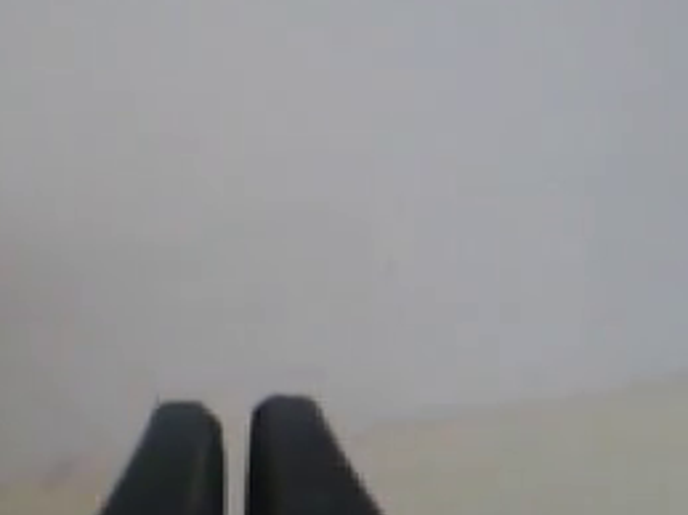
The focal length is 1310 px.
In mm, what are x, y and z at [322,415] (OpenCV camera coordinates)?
(-12, 88, 746)

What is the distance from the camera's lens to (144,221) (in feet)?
2.254

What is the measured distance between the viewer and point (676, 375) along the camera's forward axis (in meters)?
0.738

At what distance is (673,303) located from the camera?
71.7cm

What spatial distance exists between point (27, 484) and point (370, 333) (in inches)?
8.64

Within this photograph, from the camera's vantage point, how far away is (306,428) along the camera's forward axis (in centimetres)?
10.9

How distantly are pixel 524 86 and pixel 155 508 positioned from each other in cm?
58.3

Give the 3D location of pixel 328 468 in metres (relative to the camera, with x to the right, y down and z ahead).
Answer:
(-0.001, 0.016, 0.101)

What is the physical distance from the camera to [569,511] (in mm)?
667

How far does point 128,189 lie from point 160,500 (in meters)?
0.593

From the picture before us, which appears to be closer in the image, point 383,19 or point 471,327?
point 383,19

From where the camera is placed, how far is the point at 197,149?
669mm

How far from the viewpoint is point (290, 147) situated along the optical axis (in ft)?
2.196

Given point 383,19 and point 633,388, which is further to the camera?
point 633,388

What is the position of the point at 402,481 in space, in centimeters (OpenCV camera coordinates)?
(3.0, 11.8, 71.5)

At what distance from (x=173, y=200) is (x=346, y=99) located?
0.106 m

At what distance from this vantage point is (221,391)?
2.413 feet

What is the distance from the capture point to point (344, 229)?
27.19 inches

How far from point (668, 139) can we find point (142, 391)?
12.31 inches

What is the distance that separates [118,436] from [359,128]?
0.231 meters
